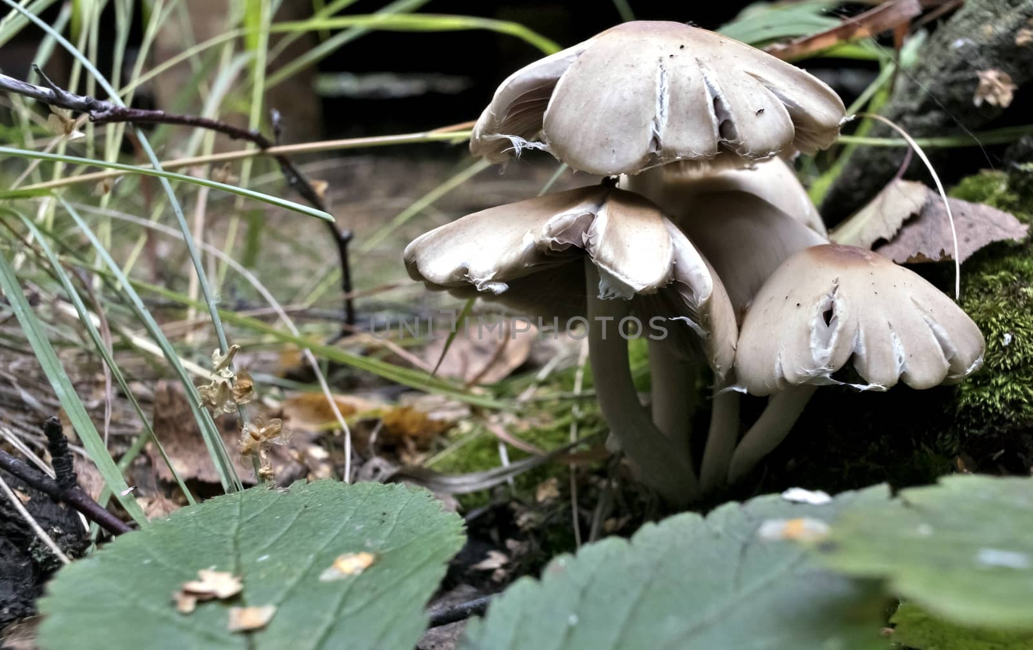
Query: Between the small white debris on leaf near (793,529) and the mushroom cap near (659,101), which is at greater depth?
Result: mushroom cap
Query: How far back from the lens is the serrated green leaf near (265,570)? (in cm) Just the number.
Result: 11.8
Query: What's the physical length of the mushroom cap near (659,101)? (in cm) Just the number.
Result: 5.6
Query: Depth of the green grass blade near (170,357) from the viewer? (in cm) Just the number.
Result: 15.2
